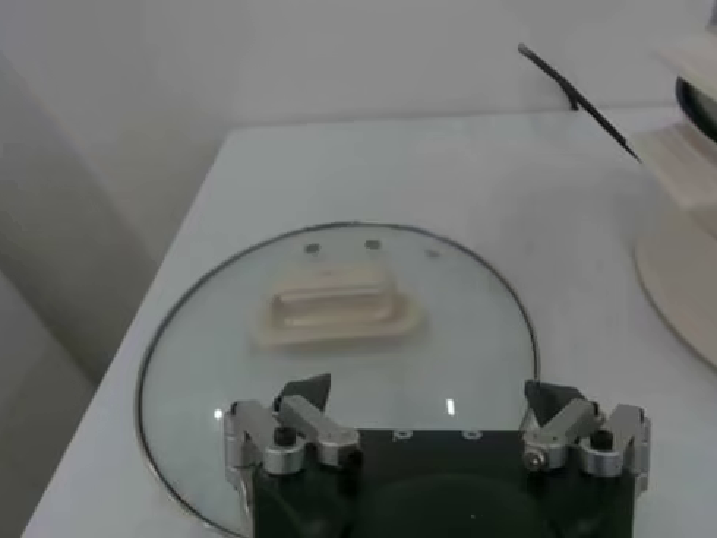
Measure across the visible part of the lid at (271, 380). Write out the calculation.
Physical span ≈ 28.5 cm
Edge pixels: (138, 431), (510, 289)
Span in pixels = √((510 − 138)² + (431 − 289)²) = 398 px
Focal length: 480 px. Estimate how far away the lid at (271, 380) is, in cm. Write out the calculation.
Depth = focal length × physical span ÷ span in pixels = 480 × 28.5 ÷ 398 = 34.4 cm
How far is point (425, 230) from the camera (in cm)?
45.5
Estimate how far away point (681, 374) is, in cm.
33.2
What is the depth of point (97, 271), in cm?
75.8
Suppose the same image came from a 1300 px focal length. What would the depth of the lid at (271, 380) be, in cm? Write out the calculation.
Depth = focal length × physical span ÷ span in pixels = 1300 × 28.5 ÷ 398 = 93.1 cm
